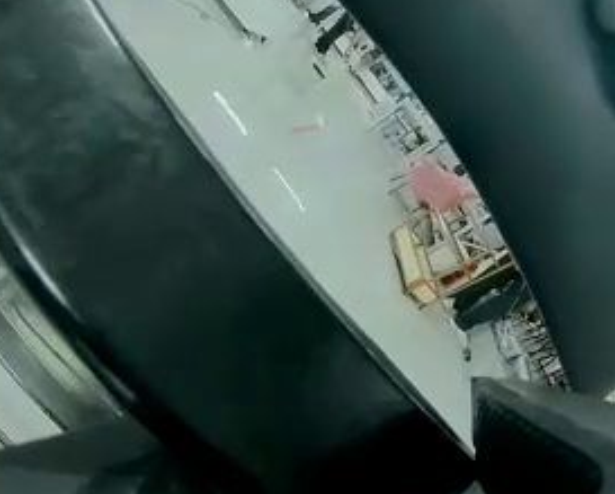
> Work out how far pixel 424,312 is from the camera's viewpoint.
Maybe 2.47 m.
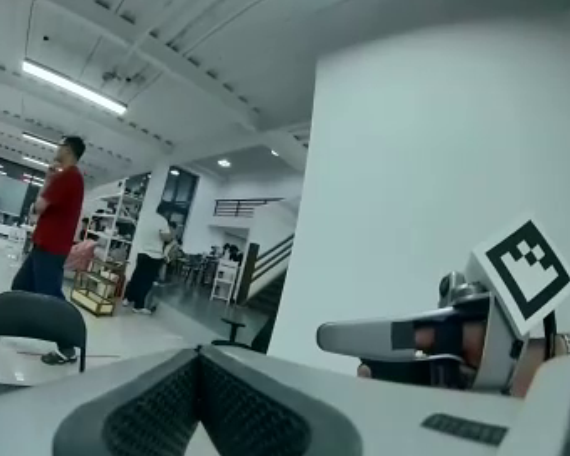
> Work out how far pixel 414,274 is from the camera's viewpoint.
Maybe 0.98 m.
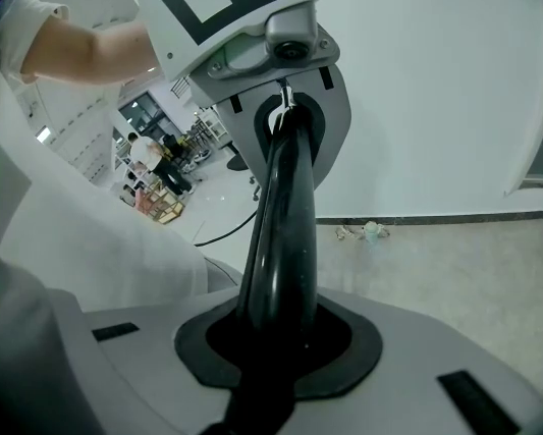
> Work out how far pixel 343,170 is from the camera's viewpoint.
Maybe 0.69 m.
